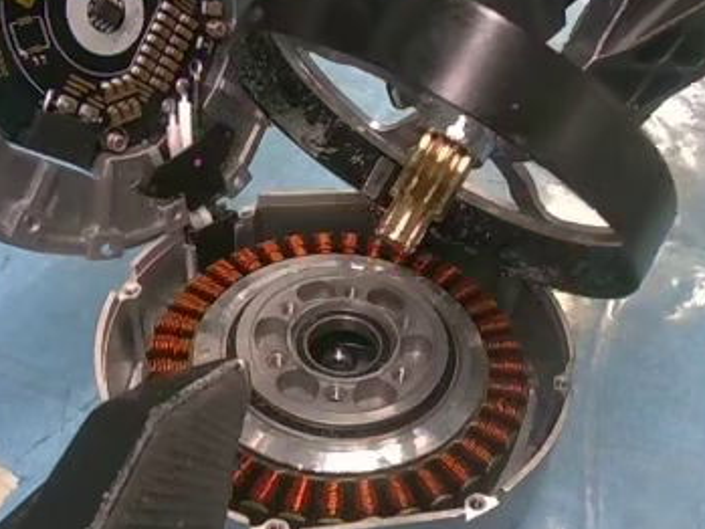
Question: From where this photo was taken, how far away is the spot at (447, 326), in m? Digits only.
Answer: 0.164

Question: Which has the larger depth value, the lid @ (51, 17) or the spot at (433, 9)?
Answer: lid @ (51, 17)

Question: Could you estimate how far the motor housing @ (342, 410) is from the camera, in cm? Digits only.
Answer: 14.9

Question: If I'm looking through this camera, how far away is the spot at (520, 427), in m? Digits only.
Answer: 0.151

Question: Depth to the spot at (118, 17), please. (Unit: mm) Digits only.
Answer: 158

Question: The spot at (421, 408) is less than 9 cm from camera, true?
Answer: no

